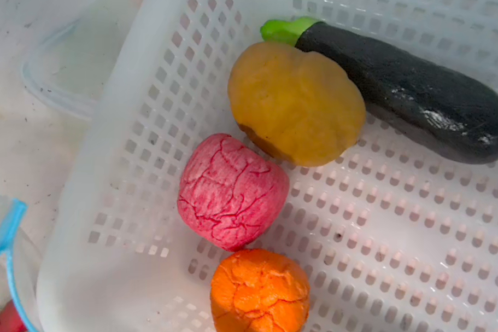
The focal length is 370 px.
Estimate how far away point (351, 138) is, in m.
0.224
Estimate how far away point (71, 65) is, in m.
0.335
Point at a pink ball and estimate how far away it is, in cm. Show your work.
Location: (230, 191)
Edge pixels: (185, 166), (273, 221)
Size in the image = sqrt((273 - 185)**2 + (221 - 166)**2) = 104 px
Actual size ~ 6.2 cm
Distance = focal length * actual size / size in the image = 370 * 6.2 / 104 = 22.1 cm
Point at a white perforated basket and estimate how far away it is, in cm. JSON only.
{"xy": [469, 257], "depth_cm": 23.9}
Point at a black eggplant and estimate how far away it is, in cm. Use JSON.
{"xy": [412, 92], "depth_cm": 21.5}
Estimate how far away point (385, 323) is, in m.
0.244
